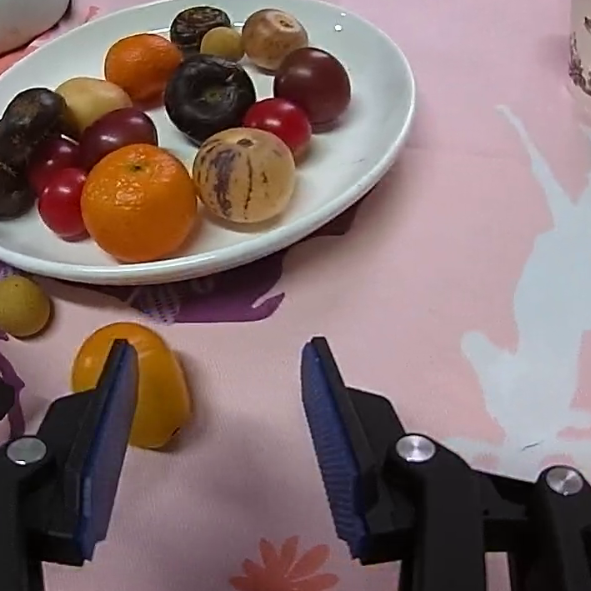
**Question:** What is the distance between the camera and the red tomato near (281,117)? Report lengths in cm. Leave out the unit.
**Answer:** 22.8

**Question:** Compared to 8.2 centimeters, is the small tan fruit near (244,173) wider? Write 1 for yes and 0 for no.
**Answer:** 0

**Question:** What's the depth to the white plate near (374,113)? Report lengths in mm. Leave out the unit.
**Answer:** 248

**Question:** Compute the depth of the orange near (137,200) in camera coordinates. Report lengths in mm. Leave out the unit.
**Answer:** 189

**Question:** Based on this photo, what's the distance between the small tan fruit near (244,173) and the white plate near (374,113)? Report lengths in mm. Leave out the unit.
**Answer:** 94

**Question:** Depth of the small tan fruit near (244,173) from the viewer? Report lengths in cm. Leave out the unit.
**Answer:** 19.5

